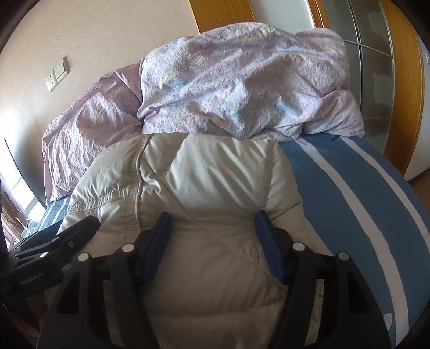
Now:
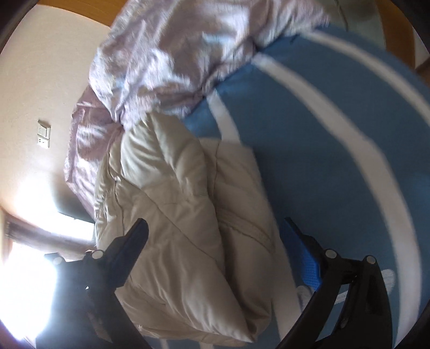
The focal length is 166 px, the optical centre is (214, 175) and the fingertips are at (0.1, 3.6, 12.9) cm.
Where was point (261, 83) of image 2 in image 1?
[306, 164]
